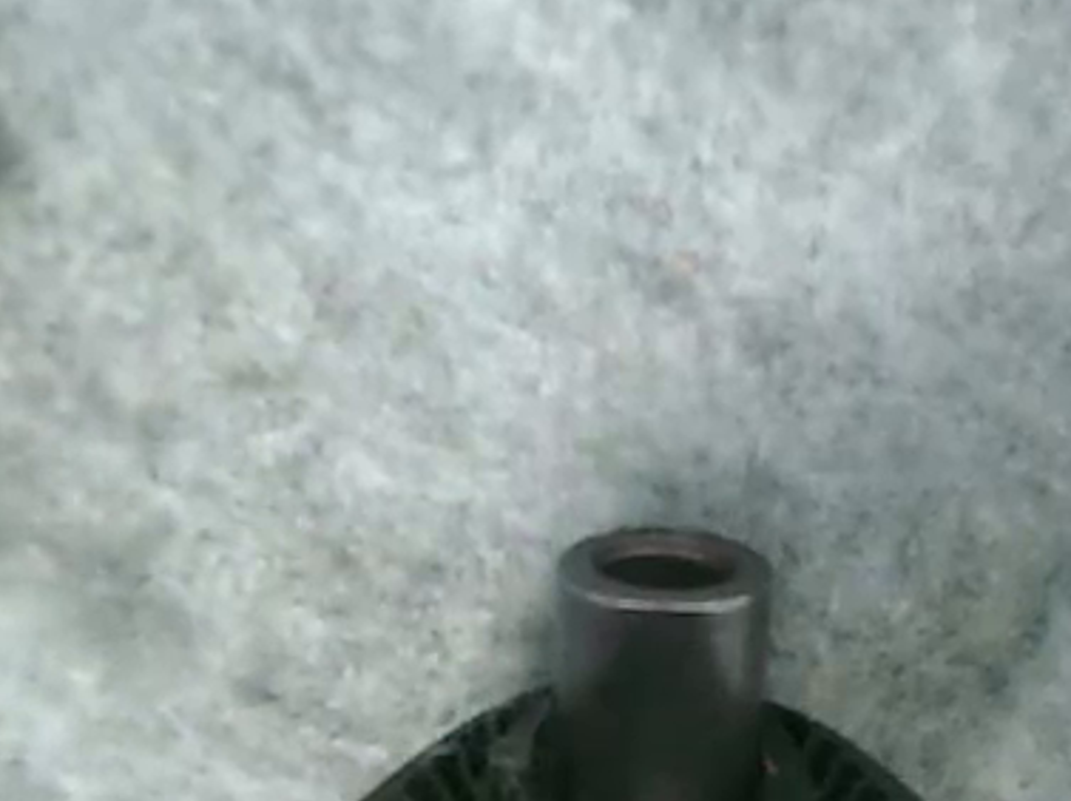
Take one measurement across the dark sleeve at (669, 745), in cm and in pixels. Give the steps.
Physical span ≈ 1.6 cm
Edge pixels: (568, 743), (761, 748)
Apparent span = √((761 - 568)² + (748 - 743)²) = 193 px
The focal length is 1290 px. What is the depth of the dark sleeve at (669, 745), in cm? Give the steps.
Depth = focal length × physical span / apparent span = 1290 × 1.6 / 193 = 10.7 cm
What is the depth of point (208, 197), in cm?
10.7
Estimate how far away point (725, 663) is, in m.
0.10
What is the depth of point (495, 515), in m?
0.12
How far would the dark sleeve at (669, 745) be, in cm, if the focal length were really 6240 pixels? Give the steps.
Depth = focal length × physical span / apparent span = 6240 × 1.6 / 193 = 51.7 cm
